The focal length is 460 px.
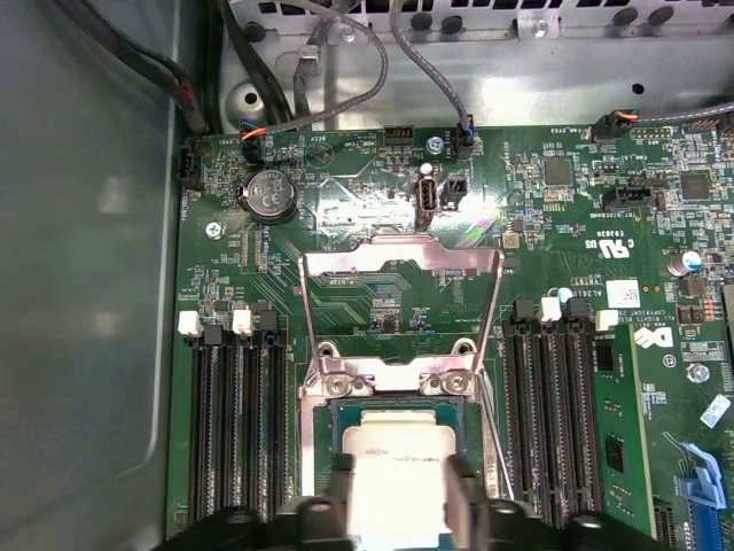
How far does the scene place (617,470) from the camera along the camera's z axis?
15.8cm

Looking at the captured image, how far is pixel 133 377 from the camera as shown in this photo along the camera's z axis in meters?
0.161

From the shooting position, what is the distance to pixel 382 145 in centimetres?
19.7

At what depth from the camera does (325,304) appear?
0.612 feet

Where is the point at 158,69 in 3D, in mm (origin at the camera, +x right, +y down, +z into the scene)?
(-72, -74, 156)

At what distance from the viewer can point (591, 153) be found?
7.69 inches

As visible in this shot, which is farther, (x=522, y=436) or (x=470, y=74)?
(x=470, y=74)

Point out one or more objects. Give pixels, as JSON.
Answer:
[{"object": "cpu cover", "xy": [401, 246]}]

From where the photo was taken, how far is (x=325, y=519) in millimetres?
105

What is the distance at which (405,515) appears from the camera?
0.516 ft

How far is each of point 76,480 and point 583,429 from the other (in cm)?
17.2

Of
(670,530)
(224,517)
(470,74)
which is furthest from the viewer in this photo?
(470,74)

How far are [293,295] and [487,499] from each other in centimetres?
10.7

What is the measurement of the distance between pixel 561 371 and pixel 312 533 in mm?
117

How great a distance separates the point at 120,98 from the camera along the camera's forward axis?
155 mm

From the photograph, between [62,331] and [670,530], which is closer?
[62,331]

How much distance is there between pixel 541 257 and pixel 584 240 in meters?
0.020

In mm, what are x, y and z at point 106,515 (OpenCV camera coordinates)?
(-82, 74, 142)
